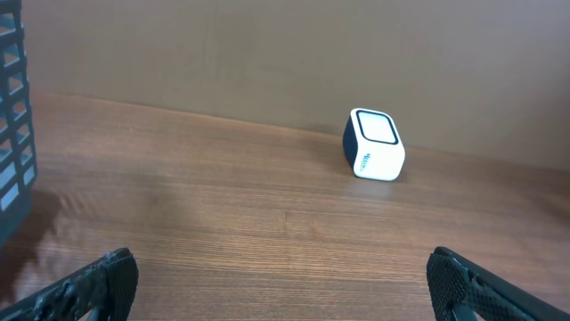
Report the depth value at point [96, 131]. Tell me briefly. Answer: The depth is 465 millimeters.
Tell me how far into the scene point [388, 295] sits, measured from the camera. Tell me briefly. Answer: It's roughly 306 millimeters from the lens.
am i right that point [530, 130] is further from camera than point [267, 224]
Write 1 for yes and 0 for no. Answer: 1
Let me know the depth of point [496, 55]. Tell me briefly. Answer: It's 590 millimeters away.
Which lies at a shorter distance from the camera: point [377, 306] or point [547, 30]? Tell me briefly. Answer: point [377, 306]
